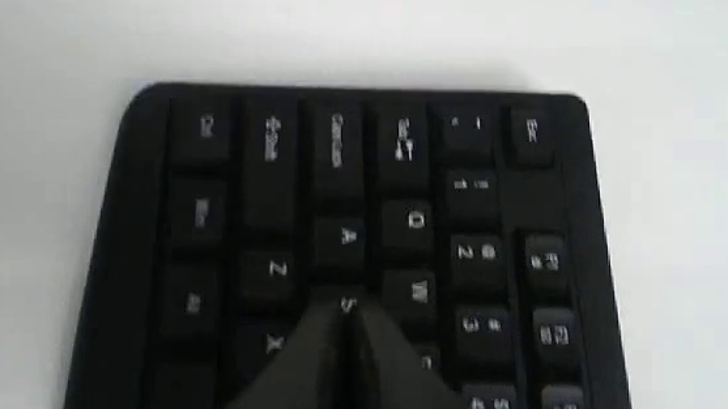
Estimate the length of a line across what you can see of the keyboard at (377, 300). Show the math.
Real span ≈ 14.3 cm
Endpoints: (83, 307), (612, 295)
Span in the image = √((612 - 83)² + (307 - 295)²) = 529 px
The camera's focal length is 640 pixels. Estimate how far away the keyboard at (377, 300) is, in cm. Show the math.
Depth = focal length · real span / span in the image = 640 · 14.3 / 529 = 17.3 cm
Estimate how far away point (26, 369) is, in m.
0.177
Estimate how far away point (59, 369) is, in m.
0.178
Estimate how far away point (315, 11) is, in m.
0.221
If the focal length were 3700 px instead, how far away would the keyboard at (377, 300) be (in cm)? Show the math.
Depth = focal length · real span / span in the image = 3700 · 14.3 / 529 = 100.0 cm
